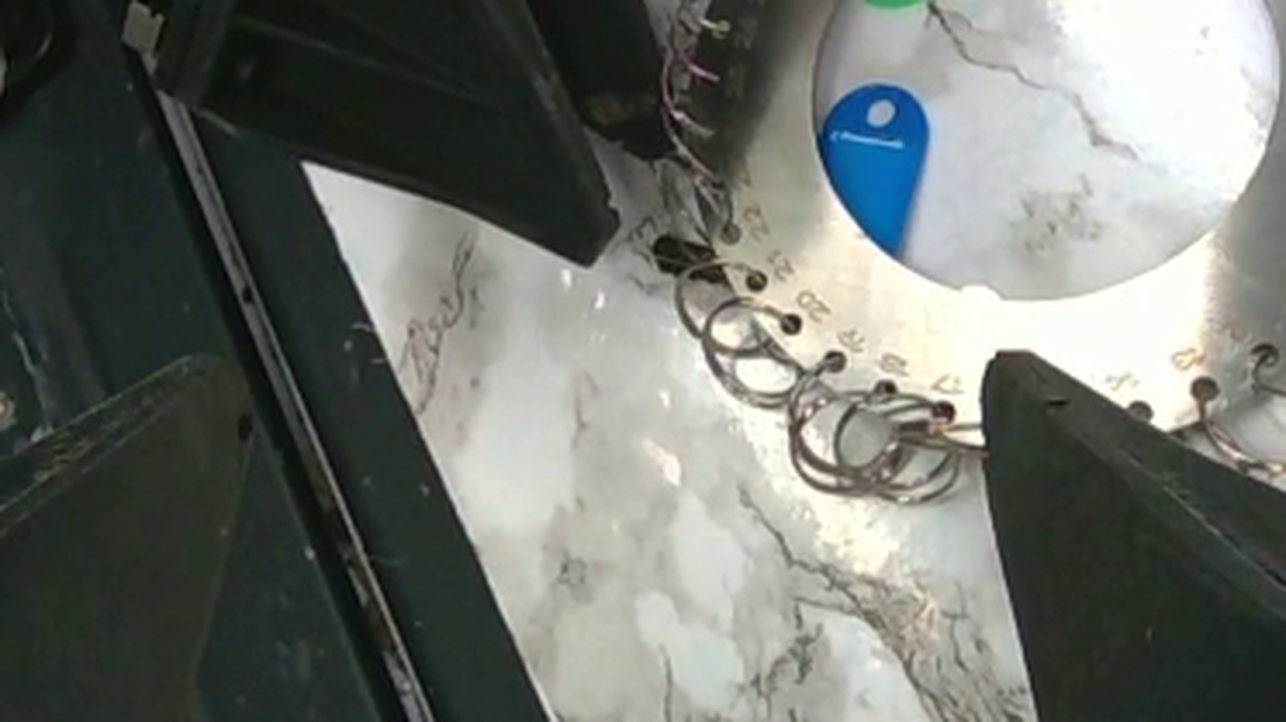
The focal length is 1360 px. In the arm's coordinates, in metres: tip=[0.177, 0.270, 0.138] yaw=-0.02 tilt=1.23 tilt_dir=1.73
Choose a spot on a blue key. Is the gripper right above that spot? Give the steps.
Blue key: pixel (876, 129)
Spot straight below the gripper: (917, 494)
Error right in the picture ~ -0.002 m
Error up in the picture ~ 0.073 m
Picture right, in the arm's axes = (cos(yaw), sin(yaw)) = (cos(-0.02), sin(-0.02)) = (1.000, -0.020)
Picture up, in the arm's axes = (-sin(yaw), cos(yaw)) = (0.020, 1.000)
Move = error right * picture right + error up * picture up = -0.002 * (1.000, -0.020) + 0.073 * (0.020, 1.000) = (-0.001, 0.073) m
New position = tip + move = (0.177, 0.270) + (-0.001, 0.073) = (0.176, 0.343) m
Distance to move = sqrt((-0.001)**2 + 0.073**2) = 0.073 m
Lined up (within 0.02 m)? 0.073 >= 0.02, so no
